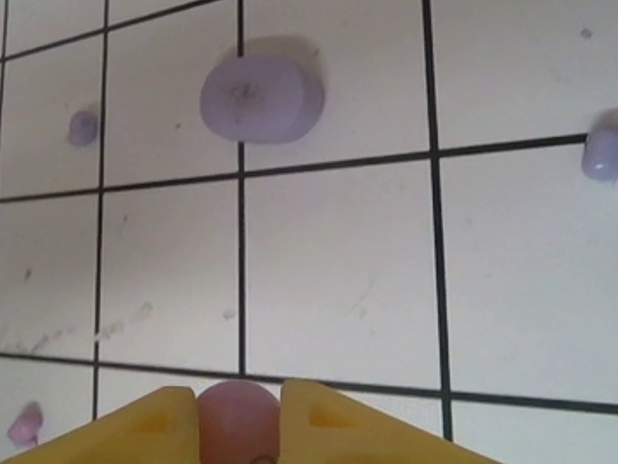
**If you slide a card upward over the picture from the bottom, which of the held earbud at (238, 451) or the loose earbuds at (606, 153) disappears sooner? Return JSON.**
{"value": "the held earbud"}

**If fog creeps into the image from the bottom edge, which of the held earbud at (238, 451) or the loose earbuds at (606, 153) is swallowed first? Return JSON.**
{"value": "the held earbud"}

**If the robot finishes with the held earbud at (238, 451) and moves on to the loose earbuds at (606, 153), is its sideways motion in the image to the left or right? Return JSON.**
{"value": "right"}

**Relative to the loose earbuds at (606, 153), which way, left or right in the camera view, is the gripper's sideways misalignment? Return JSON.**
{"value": "left"}

